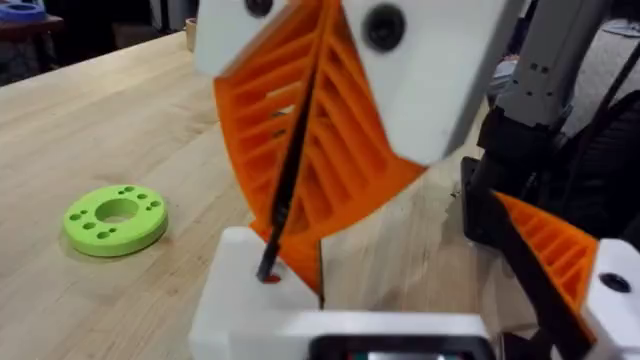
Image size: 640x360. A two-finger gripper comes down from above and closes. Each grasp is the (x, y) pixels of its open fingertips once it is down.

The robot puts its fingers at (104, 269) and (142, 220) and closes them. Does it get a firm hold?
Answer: No

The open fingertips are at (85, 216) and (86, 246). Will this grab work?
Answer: No

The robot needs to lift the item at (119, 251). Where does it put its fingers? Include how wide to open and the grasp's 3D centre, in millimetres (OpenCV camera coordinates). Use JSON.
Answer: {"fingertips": [[116, 221], [134, 267]], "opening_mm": 67, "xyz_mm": [-182, 56, 344]}

